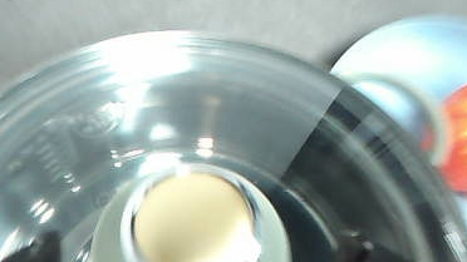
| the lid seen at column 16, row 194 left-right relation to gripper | left |
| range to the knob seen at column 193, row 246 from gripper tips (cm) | 5 |
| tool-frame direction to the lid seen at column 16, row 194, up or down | down |
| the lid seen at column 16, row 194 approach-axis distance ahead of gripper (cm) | 13 |
